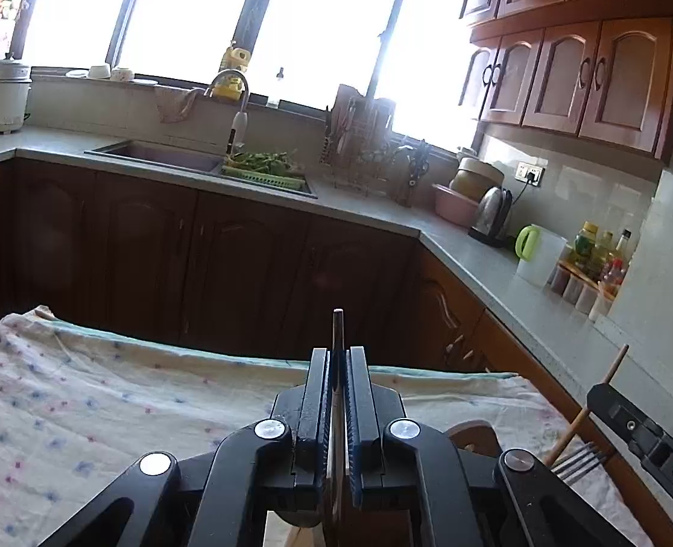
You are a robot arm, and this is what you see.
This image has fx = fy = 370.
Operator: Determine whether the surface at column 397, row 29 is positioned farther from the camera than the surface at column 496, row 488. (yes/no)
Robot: yes
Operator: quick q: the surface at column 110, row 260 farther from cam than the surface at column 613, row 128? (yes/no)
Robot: yes
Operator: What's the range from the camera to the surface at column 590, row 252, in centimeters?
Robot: 101.5 centimetres
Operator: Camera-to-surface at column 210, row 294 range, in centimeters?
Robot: 117.6 centimetres
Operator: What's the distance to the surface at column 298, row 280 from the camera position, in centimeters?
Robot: 120.5 centimetres
